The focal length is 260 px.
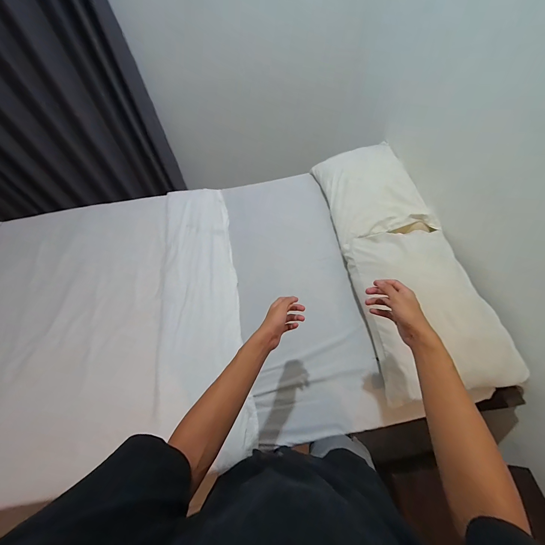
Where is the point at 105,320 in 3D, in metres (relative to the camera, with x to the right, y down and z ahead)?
(-0.683, 0.195, 1.059)

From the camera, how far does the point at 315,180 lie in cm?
139.9

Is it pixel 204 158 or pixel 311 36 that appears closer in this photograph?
pixel 311 36

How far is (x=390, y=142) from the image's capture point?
1.358 meters

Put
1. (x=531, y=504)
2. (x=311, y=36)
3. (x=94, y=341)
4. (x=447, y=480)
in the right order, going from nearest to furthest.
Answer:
1. (x=447, y=480)
2. (x=531, y=504)
3. (x=94, y=341)
4. (x=311, y=36)

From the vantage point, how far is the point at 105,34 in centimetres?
108.5

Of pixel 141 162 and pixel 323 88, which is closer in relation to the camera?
pixel 323 88

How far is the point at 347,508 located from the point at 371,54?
5.362ft

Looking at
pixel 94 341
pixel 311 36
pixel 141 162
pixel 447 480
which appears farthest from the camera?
pixel 141 162

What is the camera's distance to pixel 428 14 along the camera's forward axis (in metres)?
1.085

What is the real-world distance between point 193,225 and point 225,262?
0.853ft

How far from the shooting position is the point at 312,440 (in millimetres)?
795

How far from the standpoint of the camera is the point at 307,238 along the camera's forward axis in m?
1.418

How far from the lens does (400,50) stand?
3.872 feet

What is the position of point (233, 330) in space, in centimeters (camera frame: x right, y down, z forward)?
(-14.4, 21.6, 96.1)

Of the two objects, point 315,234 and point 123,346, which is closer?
point 123,346

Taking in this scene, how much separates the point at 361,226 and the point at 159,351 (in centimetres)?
89.7

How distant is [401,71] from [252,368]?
147.4cm

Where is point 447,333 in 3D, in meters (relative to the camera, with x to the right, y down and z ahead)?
(0.498, 0.175, 0.738)

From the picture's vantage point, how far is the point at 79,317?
3.425ft

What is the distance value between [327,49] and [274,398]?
1.515 m

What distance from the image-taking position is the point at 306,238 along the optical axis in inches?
55.88

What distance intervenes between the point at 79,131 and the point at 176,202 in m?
0.723
